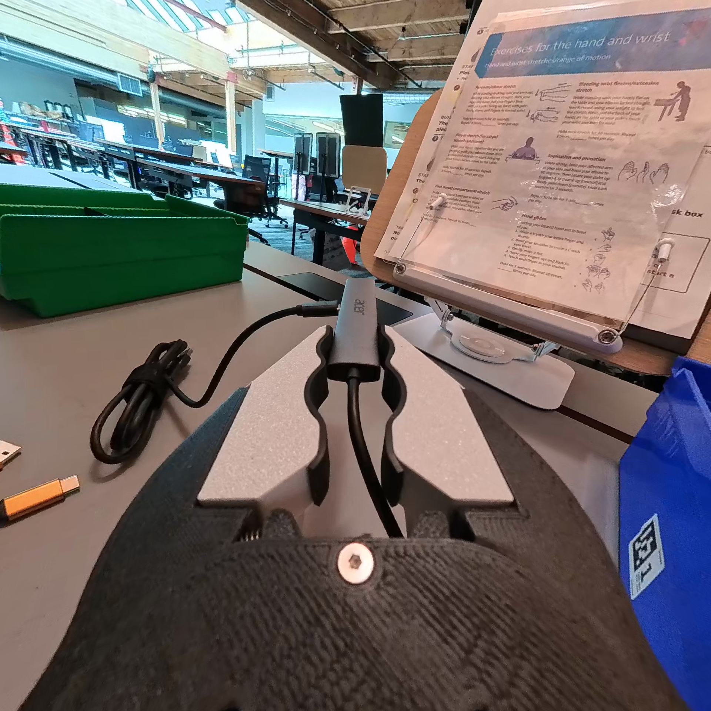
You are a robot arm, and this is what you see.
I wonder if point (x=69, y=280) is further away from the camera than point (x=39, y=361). yes
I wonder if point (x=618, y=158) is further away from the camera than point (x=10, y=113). no
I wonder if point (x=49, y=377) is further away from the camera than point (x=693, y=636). yes
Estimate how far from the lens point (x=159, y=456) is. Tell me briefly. Point (x=159, y=456) lies at roughly 19.7 cm from the camera.
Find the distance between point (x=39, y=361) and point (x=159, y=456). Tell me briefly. Going straight from point (x=39, y=361) to point (x=159, y=456) covers 16.7 cm.
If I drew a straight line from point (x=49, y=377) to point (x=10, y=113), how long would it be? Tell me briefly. From point (x=49, y=377) to point (x=10, y=113) it is 731.3 cm.
